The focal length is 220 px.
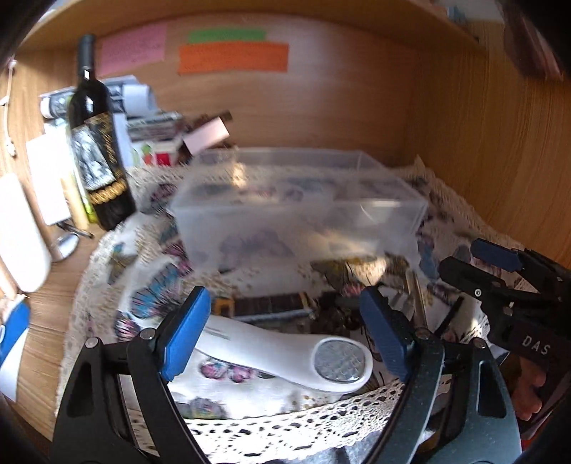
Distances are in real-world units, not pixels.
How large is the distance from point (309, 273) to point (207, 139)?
269mm

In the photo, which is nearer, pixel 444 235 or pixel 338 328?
pixel 338 328

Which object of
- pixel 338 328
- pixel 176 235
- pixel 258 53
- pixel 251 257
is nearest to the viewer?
pixel 338 328

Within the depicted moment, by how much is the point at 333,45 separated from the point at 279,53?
0.374 ft

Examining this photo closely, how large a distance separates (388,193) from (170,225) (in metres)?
0.286

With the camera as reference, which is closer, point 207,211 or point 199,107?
point 207,211

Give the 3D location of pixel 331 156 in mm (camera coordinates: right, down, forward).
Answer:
(70, -114, 318)

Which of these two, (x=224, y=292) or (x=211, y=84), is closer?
(x=224, y=292)

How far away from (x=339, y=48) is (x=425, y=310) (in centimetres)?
47.2

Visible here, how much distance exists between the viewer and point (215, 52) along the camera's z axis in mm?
285

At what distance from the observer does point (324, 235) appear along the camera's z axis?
207 millimetres

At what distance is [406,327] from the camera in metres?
0.074

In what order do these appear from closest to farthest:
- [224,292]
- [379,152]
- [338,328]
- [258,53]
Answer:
[338,328] → [224,292] → [258,53] → [379,152]

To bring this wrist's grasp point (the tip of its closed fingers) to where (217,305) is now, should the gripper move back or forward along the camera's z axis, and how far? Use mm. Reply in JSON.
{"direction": "forward", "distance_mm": 36}

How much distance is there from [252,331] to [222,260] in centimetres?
8.9

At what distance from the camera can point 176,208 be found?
15.8 cm

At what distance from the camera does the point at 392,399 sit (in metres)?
0.110

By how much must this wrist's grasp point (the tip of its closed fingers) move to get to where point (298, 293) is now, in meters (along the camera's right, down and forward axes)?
(0.011, 0.018, 0.049)

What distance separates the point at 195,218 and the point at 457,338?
0.264 metres

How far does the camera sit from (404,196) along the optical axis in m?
0.235

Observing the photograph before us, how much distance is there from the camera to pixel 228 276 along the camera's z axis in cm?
20.1

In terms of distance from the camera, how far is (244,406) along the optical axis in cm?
10.8

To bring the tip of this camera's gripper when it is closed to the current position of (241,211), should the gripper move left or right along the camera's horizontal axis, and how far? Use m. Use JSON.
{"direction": "left", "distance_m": 0.035}

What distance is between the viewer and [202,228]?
17.5 centimetres

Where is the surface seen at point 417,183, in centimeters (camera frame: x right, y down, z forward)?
(29.2, -10.4, 41.8)

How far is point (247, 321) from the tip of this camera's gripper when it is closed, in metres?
0.053

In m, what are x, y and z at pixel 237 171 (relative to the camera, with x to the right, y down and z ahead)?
(-0.080, -0.098, 0.351)
